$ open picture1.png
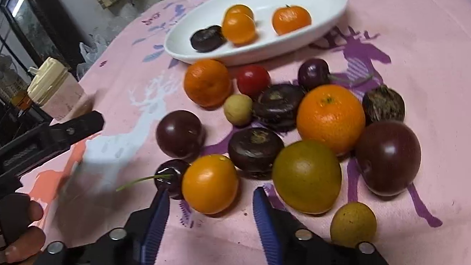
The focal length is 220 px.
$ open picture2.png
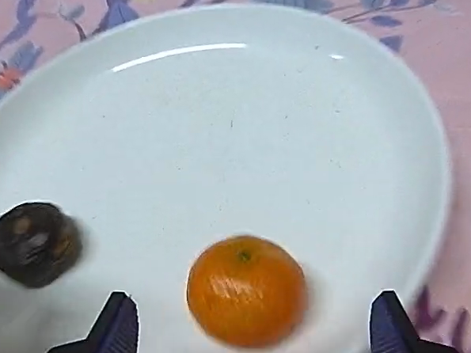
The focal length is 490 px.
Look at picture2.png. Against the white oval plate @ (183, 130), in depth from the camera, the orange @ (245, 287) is closer.
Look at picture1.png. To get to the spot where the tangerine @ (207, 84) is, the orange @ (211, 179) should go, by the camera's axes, 4 millimeters left, 70 millimeters up and 66 millimeters forward.
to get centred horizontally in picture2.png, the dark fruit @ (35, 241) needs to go right.
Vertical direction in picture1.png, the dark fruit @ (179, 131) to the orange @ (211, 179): down.
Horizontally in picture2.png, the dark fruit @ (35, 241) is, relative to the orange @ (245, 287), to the left.
